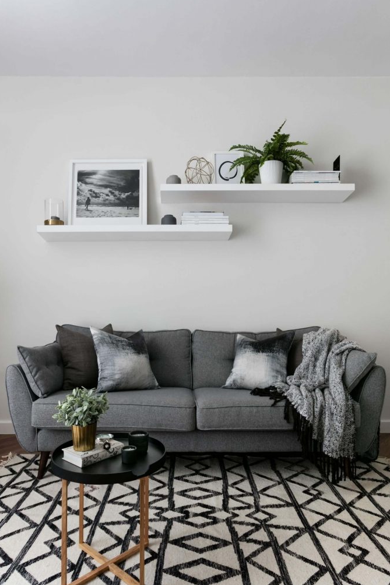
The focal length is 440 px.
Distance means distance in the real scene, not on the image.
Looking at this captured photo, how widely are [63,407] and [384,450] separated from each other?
97.7 inches

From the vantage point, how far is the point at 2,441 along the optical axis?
11.1ft

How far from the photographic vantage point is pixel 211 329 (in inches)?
144

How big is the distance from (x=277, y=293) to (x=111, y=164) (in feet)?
5.76

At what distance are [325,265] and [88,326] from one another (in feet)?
6.65

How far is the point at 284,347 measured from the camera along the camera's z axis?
314 centimetres

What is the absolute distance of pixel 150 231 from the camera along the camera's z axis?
134 inches

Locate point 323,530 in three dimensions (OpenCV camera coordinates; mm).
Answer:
(597, 1109, 2043)

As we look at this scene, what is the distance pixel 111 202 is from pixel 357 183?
6.73 ft

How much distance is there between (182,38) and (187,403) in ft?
8.26

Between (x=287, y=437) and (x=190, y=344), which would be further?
(x=190, y=344)

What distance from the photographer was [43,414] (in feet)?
8.68

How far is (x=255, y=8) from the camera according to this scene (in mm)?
2779

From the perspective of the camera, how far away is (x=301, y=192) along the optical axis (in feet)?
11.1

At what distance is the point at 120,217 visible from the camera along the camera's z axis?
3.61 meters

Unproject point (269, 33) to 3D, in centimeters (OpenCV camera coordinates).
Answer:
(52, -181, 306)

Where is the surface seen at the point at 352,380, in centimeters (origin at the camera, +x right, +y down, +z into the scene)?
(97, 55, 271)

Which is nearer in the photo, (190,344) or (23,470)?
(23,470)

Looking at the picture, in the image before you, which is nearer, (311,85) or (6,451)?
(6,451)

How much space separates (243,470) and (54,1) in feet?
10.3

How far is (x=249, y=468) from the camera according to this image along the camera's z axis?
2.81 m
